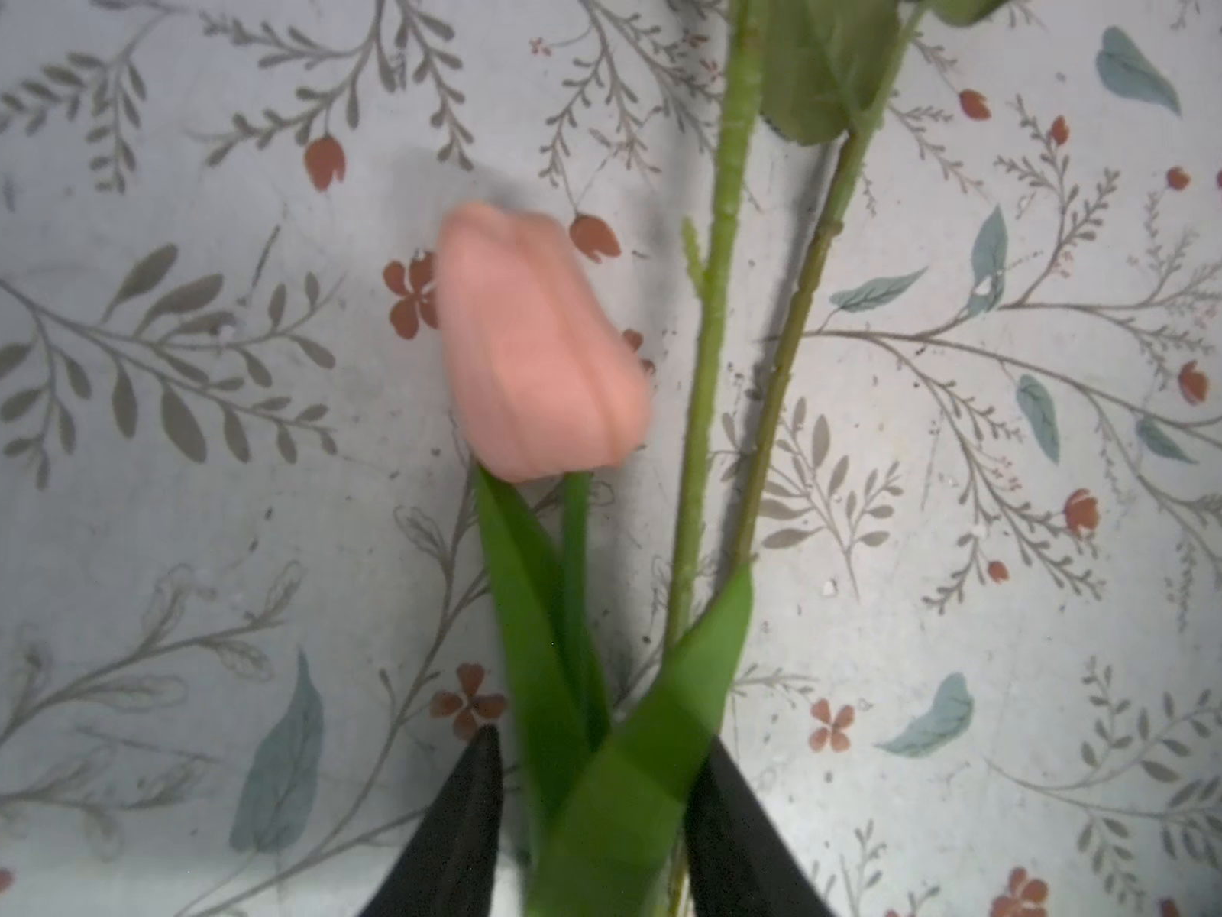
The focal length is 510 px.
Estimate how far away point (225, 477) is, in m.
0.099
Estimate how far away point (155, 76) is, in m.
0.100
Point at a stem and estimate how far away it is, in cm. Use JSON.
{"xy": [851, 157], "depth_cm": 12.4}
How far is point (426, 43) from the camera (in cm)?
10.9
